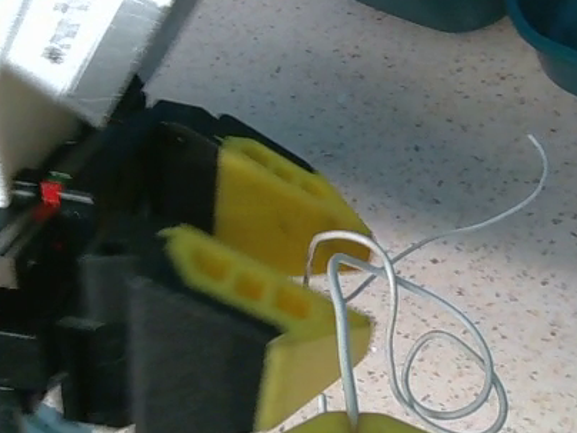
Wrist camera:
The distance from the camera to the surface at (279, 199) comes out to 19 centimeters.
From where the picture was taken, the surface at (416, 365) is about 31 centimeters away.
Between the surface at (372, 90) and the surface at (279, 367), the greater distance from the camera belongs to the surface at (372, 90).
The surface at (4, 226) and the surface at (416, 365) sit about 23 centimeters from each other.
